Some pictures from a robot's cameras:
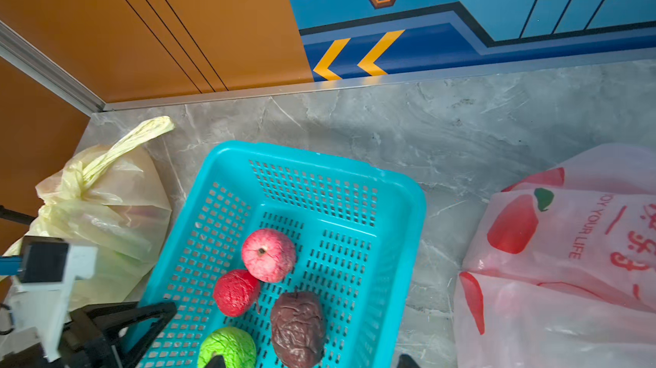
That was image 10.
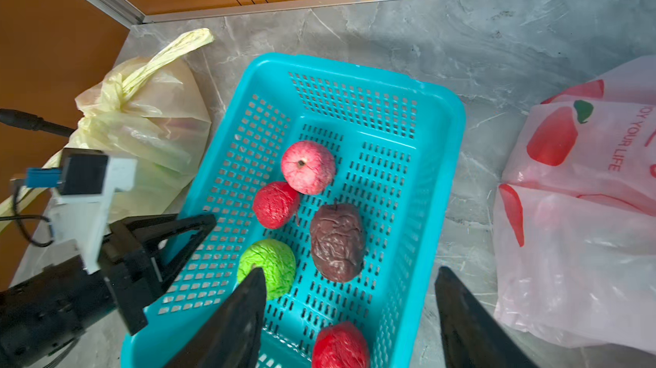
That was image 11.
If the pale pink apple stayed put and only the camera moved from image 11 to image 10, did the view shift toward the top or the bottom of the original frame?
the top

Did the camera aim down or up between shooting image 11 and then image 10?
up

